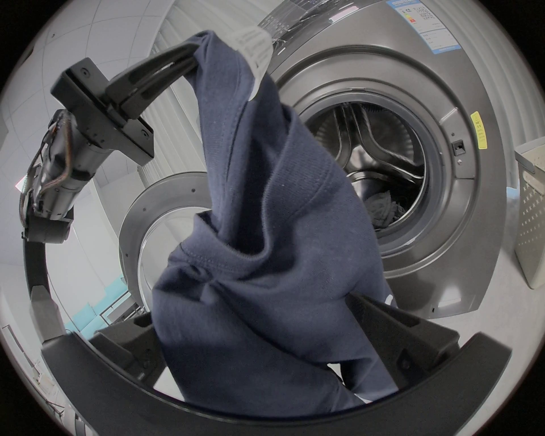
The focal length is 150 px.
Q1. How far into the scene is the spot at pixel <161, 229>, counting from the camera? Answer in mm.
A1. 283

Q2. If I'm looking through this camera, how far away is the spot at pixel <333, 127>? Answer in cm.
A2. 43.4

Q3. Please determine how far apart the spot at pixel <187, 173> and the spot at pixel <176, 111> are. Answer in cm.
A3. 144.4

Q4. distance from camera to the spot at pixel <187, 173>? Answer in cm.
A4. 30.2

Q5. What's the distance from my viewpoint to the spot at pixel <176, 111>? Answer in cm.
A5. 109.1

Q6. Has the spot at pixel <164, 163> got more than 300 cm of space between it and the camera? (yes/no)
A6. No.

